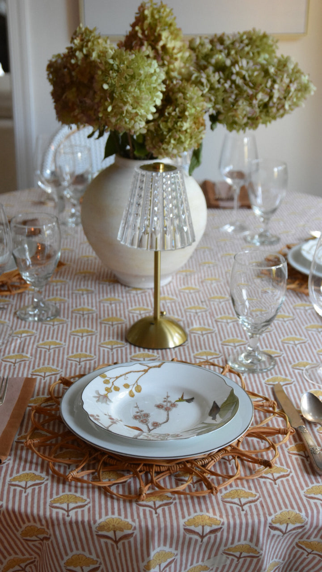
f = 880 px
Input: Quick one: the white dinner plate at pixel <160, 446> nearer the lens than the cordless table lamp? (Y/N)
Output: Y
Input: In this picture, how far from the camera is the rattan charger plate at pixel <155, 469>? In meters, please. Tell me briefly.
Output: Roughly 1.16 metres.
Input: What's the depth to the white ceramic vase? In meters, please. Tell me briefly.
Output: About 1.66 metres.
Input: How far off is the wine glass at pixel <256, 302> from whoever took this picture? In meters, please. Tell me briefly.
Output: Approximately 1.43 metres.
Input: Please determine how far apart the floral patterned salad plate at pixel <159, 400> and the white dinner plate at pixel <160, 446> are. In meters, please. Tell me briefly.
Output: Just about 0.13 metres.
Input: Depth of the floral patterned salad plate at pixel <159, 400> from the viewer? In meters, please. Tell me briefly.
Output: About 1.28 metres.
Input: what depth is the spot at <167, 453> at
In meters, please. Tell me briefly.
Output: It's 1.15 metres away.
